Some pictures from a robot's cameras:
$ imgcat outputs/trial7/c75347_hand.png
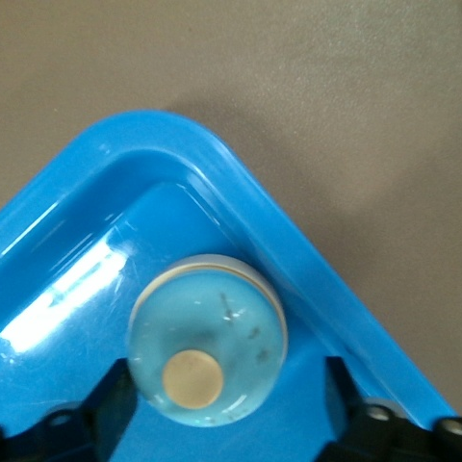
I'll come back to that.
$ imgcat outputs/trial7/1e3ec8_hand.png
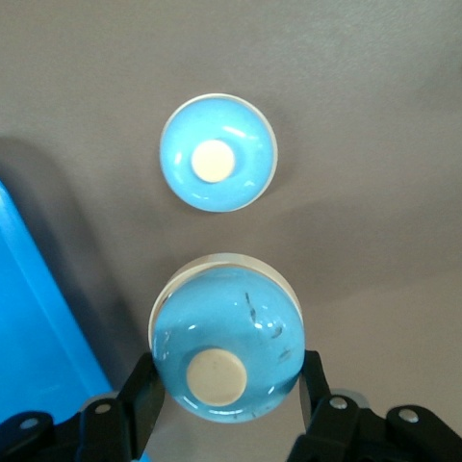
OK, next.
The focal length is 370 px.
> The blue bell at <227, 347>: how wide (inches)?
Around 2.1 in
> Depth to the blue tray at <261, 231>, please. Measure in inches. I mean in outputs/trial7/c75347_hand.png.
Around 4.9 in
